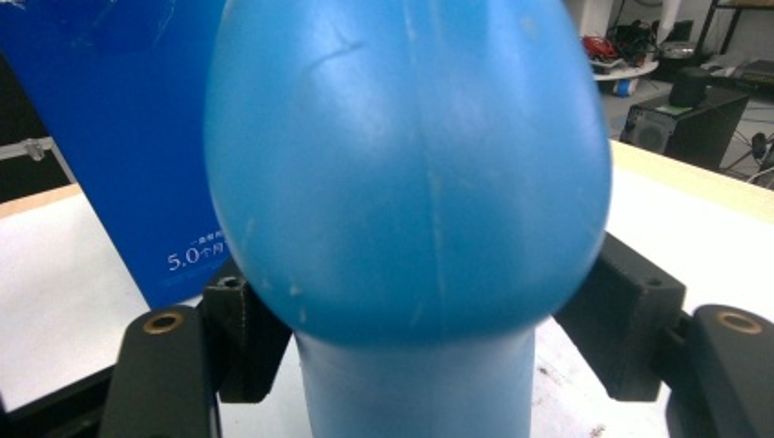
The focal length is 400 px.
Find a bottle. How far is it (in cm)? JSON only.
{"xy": [411, 183], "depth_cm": 4.7}
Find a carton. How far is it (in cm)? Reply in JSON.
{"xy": [117, 137], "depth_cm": 18.3}
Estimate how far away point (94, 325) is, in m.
0.227
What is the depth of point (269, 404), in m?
0.180
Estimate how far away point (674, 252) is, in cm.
24.5
